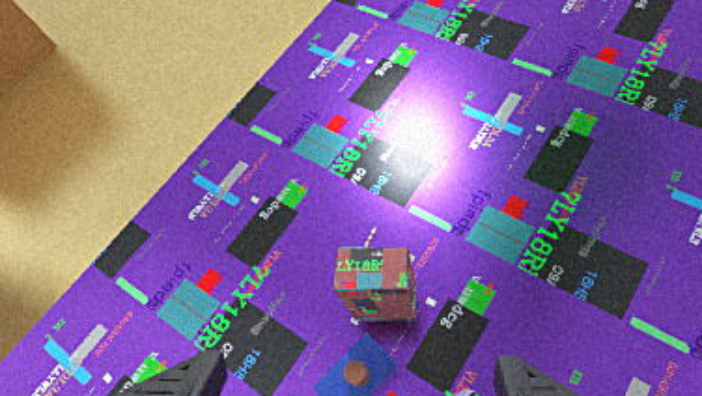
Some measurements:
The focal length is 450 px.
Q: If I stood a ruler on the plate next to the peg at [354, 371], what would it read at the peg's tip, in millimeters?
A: 18 millimeters.
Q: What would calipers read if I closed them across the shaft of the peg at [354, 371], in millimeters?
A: 17 millimeters.
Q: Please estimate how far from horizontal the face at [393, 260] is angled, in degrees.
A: 0°.
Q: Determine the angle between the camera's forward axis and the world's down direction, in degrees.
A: 33°.
